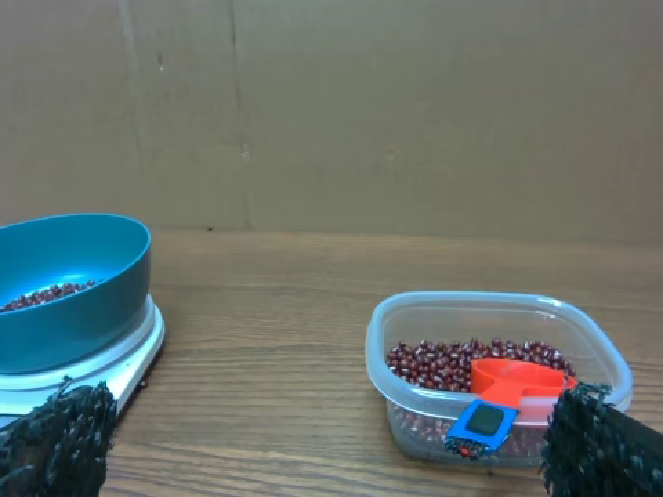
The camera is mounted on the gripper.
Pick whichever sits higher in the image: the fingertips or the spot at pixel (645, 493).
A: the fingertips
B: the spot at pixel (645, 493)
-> A
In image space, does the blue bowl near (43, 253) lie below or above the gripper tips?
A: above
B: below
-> A
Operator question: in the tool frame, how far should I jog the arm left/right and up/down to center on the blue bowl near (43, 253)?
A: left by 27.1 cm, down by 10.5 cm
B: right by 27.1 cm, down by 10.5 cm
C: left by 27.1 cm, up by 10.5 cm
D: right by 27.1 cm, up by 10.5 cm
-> A
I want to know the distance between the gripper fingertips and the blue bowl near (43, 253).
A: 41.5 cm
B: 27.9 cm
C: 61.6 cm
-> A
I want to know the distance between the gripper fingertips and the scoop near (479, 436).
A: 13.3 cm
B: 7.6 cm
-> A
